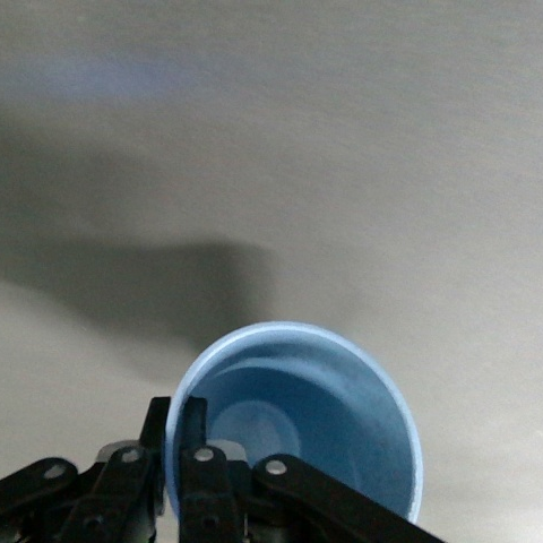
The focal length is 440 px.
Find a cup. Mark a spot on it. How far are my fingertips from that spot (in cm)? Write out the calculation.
Where the fingertips would meet: at (179, 442), depth ≈ 16.4 cm
Cup: at (287, 387), depth ≈ 18.5 cm
Ahead = object depth − fingertip depth = 18.5 − 16.4 = 2.1 cm
Right of the fingertips ≈ 4.4 cm
Down from the fingertips ≈ -1.5 cm
Straight-line distance = √(ahead² + right² + down²) = √(2.1² + 4.4² + (-1.5)²) = 5.1 cm
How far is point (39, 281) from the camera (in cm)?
17.7
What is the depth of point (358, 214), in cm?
15.6
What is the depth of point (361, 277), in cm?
18.4
